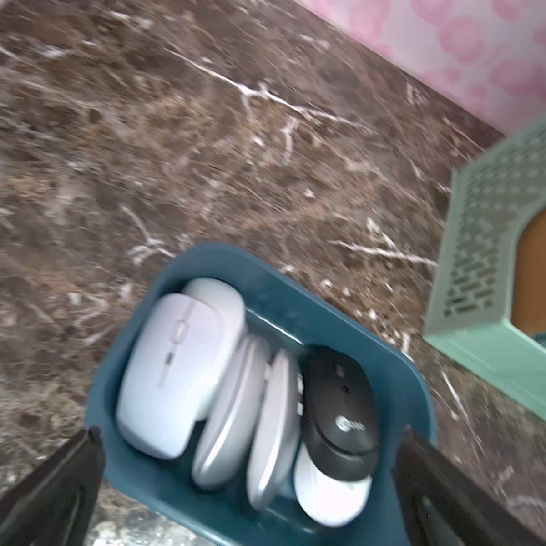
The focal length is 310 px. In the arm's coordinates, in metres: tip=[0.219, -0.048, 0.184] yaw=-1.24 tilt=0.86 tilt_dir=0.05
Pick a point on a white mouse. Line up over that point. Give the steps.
White mouse: at (167, 387)
Going straight down, the gripper lands at: (191, 416)
Error right in the image ≈ -0.019 m
Error up in the image ≈ 0.017 m
Image right, in the arm's axes = (cos(yaw), sin(yaw)) = (cos(-1.24), sin(-1.24)) = (0.325, -0.946)
Image up, in the arm's axes = (-sin(yaw), cos(yaw)) = (0.946, 0.325)
Move = error right · image right + error up · image up = -0.019 · (0.325, -0.946) + 0.017 · (0.946, 0.325) = (0.010, 0.023) m
New position = tip + move = (0.219, -0.048) + (0.010, 0.023) = (0.229, -0.025) m
Distance to move = √(0.010² + 0.023²) = 0.025 m
Lined up before the move (within 0.02 m)? 0.025 ≥ 0.02, so no
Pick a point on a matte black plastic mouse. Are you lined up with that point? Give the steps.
Matte black plastic mouse: at (340, 419)
Going straight down, the gripper lands at: (191, 416)
Error right in the image ≈ 0.107 m
Error up in the image ≈ -0.005 m
Image right, in the arm's axes = (cos(yaw), sin(yaw)) = (cos(-1.24), sin(-1.24)) = (0.325, -0.946)
Image up, in the arm's axes = (-sin(yaw), cos(yaw)) = (0.946, 0.325)
Move = error right · image right + error up · image up = 0.107 · (0.325, -0.946) + (-0.005) · (0.946, 0.325) = (0.030, -0.103) m
New position = tip + move = (0.219, -0.048) + (0.030, -0.103) = (0.249, -0.151) m
Distance to move = √(0.030² + (-0.103)²) = 0.107 m
Lined up (within 0.02 m)? 0.107 ≥ 0.02, so no
